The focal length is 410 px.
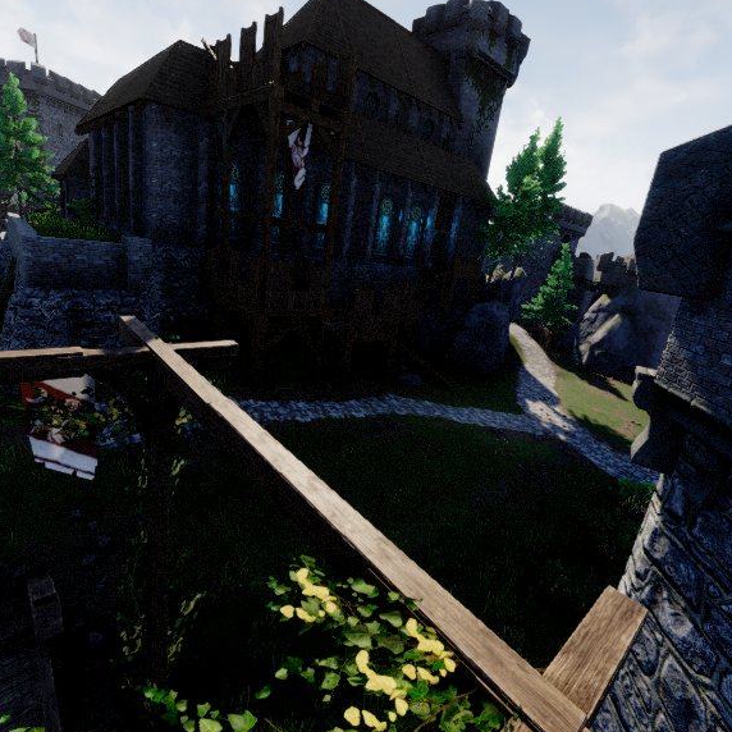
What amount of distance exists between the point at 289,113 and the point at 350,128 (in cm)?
1184

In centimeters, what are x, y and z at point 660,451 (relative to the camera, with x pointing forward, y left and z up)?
(599, -441, -126)

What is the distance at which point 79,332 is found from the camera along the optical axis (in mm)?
17200

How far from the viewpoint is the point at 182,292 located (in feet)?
65.6

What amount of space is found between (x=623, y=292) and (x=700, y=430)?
4386cm

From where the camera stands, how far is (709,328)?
4.96 metres

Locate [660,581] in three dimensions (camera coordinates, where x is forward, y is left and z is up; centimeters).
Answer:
(590, -429, -312)

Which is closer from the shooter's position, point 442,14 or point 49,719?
point 49,719

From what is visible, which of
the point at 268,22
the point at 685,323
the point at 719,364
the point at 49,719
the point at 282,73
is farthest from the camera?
the point at 282,73

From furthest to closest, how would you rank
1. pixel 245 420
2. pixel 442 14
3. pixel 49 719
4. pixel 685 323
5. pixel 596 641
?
pixel 442 14, pixel 49 719, pixel 685 323, pixel 245 420, pixel 596 641

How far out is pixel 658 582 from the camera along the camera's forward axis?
5948mm

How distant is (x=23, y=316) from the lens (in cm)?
1589

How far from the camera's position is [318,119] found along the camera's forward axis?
1514 centimetres

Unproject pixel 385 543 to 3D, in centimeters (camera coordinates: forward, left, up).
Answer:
(288, -14, -122)

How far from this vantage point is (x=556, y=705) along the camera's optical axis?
78.3 inches

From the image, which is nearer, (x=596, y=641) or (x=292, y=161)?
(x=596, y=641)

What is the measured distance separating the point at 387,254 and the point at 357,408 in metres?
14.7

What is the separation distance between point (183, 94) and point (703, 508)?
891 inches

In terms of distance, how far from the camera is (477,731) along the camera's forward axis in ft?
29.8

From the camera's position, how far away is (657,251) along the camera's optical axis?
5.32m

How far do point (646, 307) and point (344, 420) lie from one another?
37.4 metres

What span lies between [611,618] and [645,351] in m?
44.3

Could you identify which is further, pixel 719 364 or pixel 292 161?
pixel 292 161
